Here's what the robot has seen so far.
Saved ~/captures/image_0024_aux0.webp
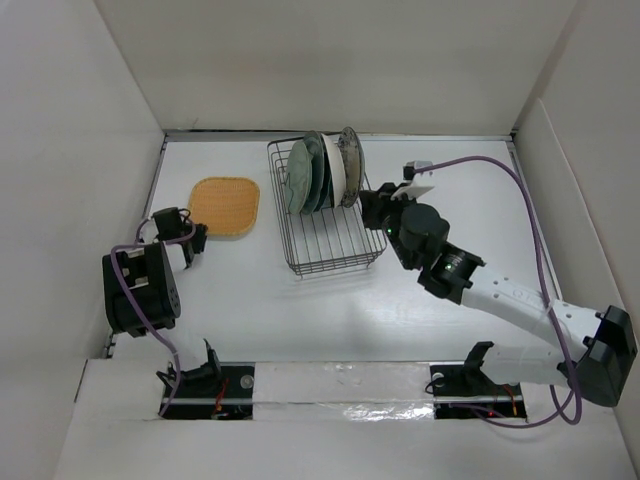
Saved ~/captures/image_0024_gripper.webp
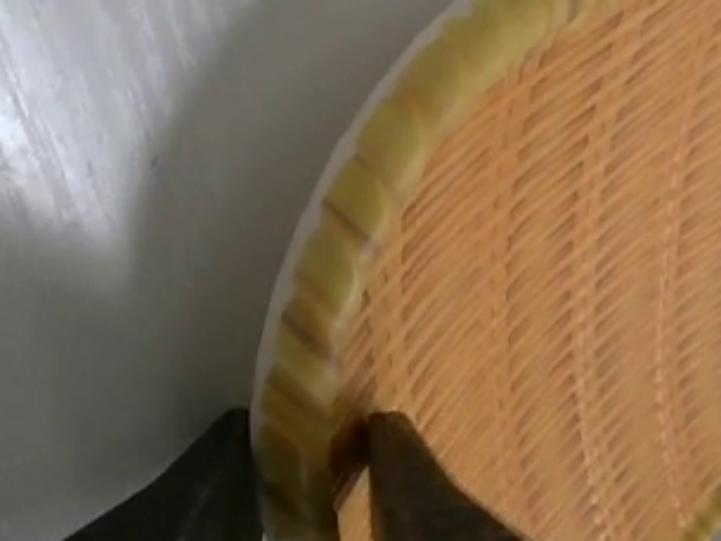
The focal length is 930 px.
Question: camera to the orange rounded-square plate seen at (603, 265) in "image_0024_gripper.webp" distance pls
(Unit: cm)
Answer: 18.8 centimeters.

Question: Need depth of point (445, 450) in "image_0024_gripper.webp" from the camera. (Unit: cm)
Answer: 16.7 centimeters.

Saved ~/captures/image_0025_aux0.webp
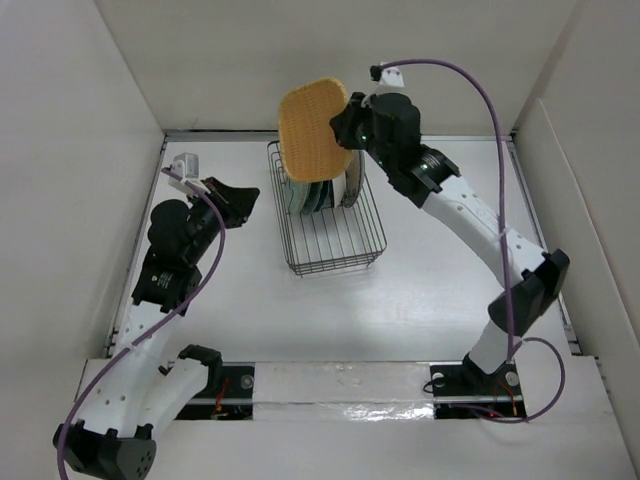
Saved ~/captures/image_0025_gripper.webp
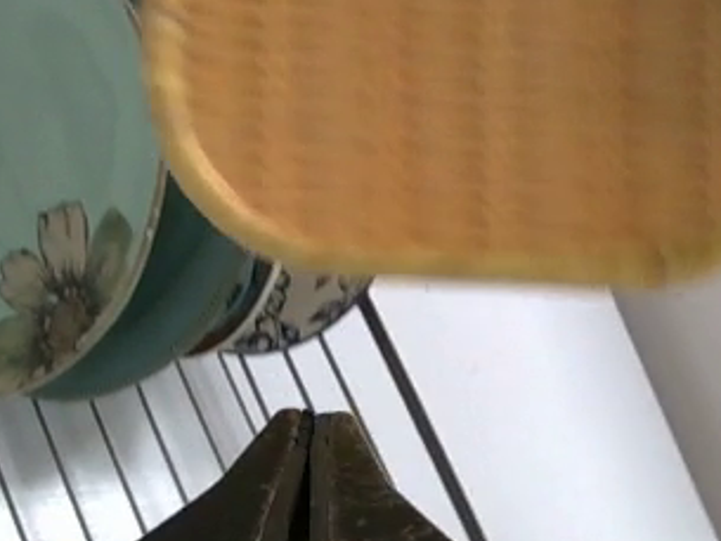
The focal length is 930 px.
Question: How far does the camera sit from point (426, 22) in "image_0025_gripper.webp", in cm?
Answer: 25.9 centimeters.

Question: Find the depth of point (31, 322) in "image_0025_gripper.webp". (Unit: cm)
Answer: 38.4 centimeters.

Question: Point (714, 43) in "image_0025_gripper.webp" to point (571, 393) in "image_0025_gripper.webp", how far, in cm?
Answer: 57.8 centimeters.

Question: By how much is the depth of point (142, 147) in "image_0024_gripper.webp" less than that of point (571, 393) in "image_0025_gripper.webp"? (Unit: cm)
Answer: 68.9 centimeters.

